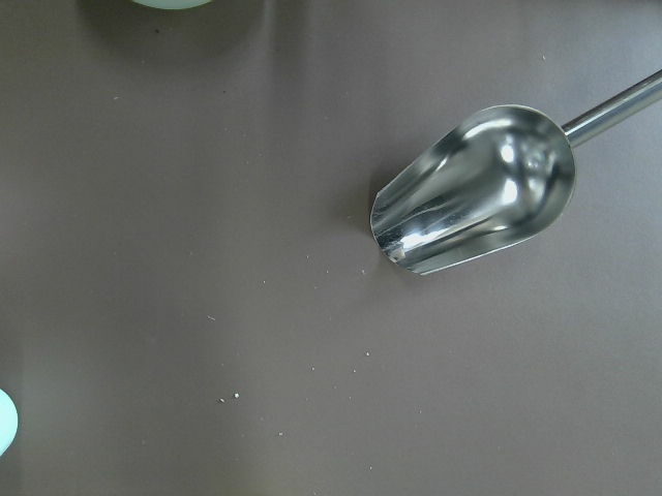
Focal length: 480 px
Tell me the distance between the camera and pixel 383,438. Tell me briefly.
Depth: 14.6 inches.
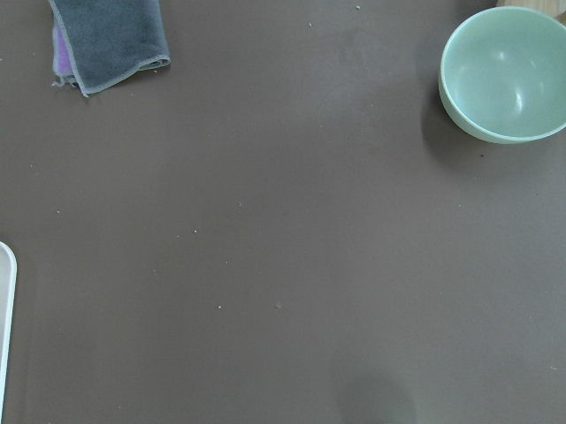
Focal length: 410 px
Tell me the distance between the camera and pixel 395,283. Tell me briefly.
Depth: 16.0 inches.
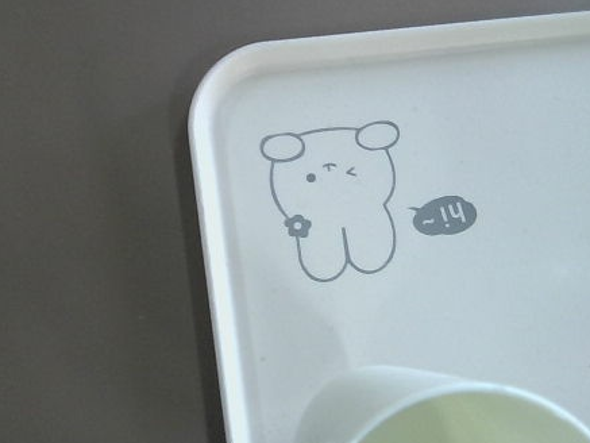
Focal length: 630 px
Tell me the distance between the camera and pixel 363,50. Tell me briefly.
Depth: 10.3 inches.
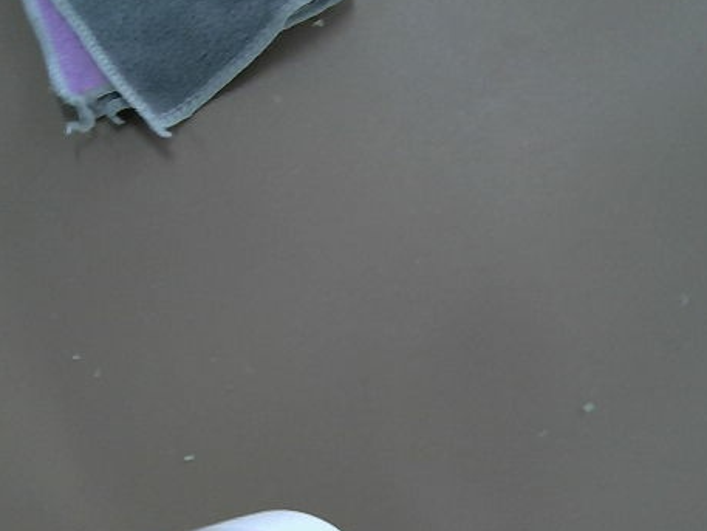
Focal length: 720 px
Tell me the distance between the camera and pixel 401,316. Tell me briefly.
Depth: 10.9 inches.
